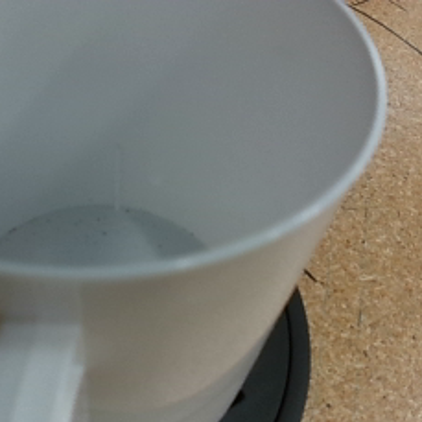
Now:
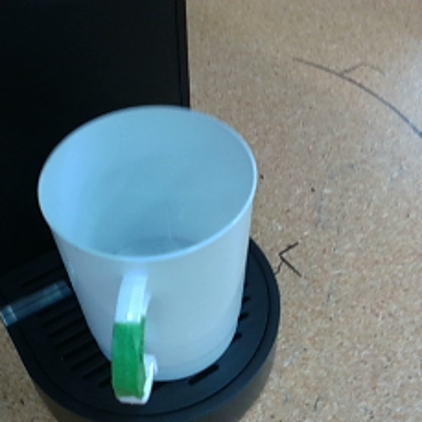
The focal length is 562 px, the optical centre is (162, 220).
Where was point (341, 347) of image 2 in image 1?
[385, 403]
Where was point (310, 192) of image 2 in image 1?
hidden
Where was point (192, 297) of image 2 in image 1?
[191, 363]
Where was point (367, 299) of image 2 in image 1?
[417, 323]
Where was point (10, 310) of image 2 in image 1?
out of view
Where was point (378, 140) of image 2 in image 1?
[409, 93]
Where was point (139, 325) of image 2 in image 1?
out of view
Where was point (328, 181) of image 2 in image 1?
hidden
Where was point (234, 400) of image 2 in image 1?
out of view
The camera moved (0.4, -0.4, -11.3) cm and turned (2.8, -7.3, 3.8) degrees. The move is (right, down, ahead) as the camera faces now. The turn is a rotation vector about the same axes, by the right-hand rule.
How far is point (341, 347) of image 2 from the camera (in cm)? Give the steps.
Match in image 1: (385, 403)
Lens distortion: small
Without the rotation = (385, 403) rotated by (-2.8, 7.3, -3.8) degrees = (492, 428)
Parallax in x = 492 - 341 = 151 px
Pixels from centre = 492 - 162 = 330 px
Depth = (focal length * move right - pixels from centre * move ahead) / parallax = (562 * 0.4 - 330 * (-11.3)) / 151 = (224.8 - (-3729)) / 151 = 3953.8 / 151 = 26.2 cm
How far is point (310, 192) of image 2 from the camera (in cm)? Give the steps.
Match in image 1: hidden, so can't triangulate
Depth by eye: about 33.2 cm
